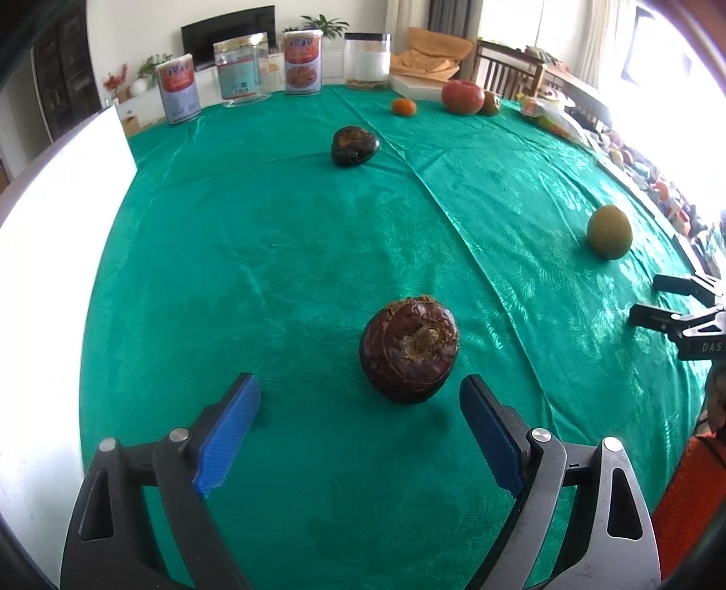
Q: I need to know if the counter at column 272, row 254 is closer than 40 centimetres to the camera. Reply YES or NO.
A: YES
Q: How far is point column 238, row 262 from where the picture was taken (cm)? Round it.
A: 16 centimetres.
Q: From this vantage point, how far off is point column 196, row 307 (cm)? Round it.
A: It's roughly 14 centimetres from the lens.
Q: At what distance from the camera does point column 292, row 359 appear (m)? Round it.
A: I'd estimate 0.12 metres.
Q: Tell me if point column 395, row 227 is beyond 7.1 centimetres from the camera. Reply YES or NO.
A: YES
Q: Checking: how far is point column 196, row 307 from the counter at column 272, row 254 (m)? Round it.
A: approx 0.05 metres
